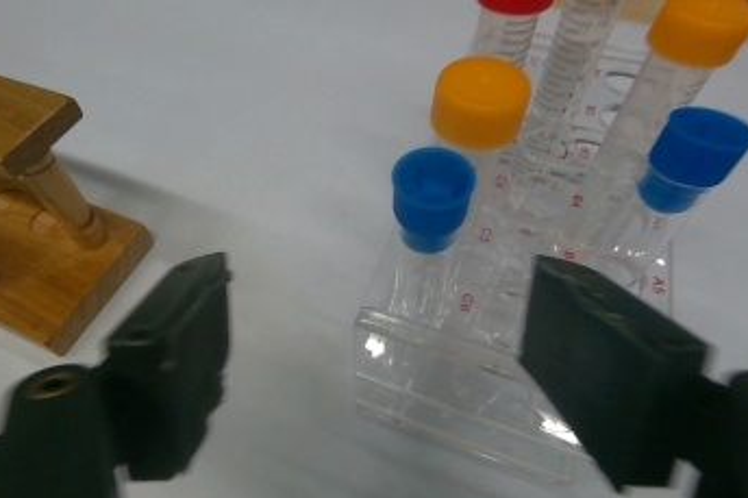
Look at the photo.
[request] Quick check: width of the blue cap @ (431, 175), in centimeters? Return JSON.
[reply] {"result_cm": 1.4}
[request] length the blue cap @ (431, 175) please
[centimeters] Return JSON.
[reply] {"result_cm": 2.2}
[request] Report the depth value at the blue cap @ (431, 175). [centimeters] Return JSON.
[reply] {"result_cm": 9.5}
